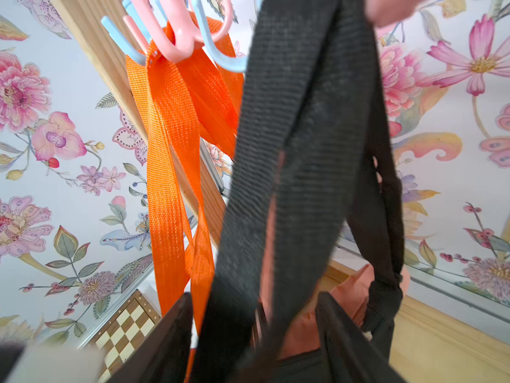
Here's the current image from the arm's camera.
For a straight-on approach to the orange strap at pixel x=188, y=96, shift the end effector 44 millimetres left and 73 millimetres up.
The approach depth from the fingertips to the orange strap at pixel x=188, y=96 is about 86 millimetres.
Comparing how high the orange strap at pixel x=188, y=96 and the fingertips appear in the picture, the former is higher.
